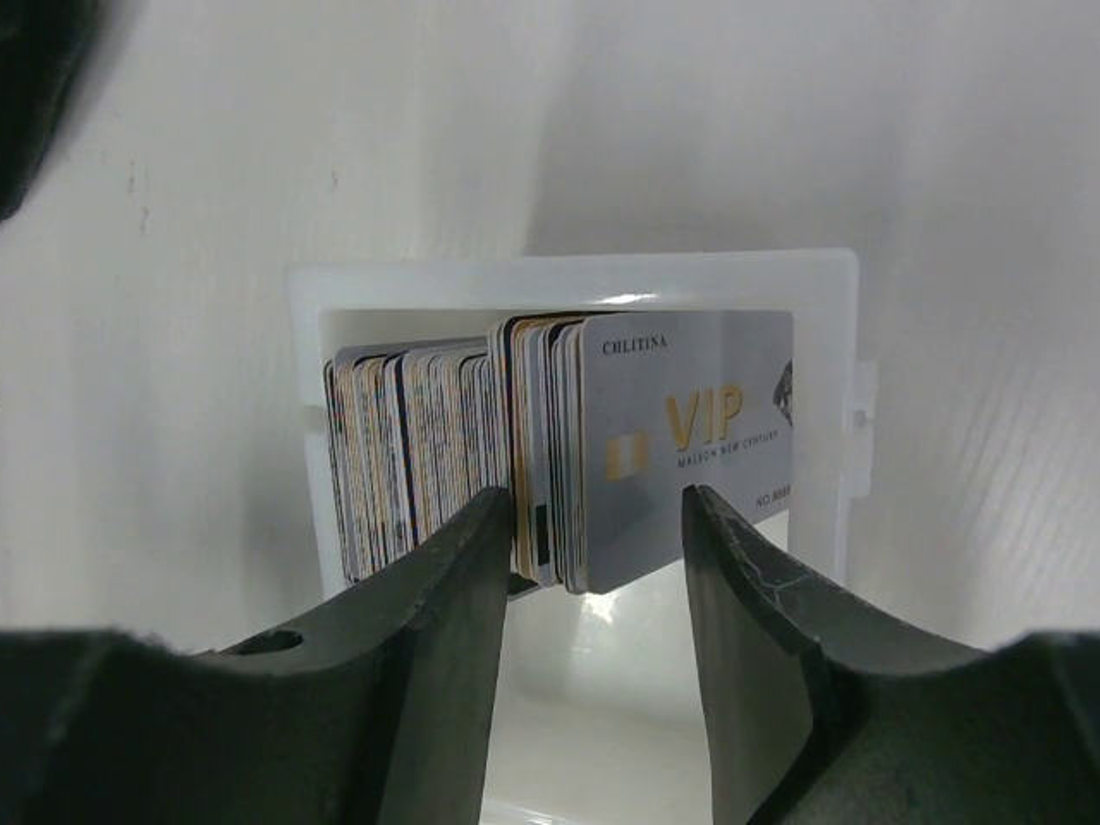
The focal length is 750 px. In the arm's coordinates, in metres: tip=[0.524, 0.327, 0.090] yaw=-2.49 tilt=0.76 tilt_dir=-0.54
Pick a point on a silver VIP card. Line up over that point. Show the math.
Silver VIP card: at (686, 430)
Spot straight below the gripper: (595, 498)
Gap right in the picture ≈ 0.015 m
Gap up in the picture ≈ 0.013 m
Picture right, in the arm's axes = (cos(yaw), sin(yaw)) = (cos(-2.49), sin(-2.49)) = (-0.795, -0.606)
Picture up, in the arm's axes = (-sin(yaw), cos(yaw)) = (0.606, -0.795)
Move = gap right · picture right + gap up · picture up = 0.015 · (-0.795, -0.606) + 0.013 · (0.606, -0.795) = (-0.004, -0.019) m
Target = tip + move = (0.524, 0.327) + (-0.004, -0.019) = (0.520, 0.308) m
Distance to move = √((-0.004)² + (-0.019)²) = 0.019 m
Already lined up (within 0.02 m)? 0.019 < 0.02, so yes
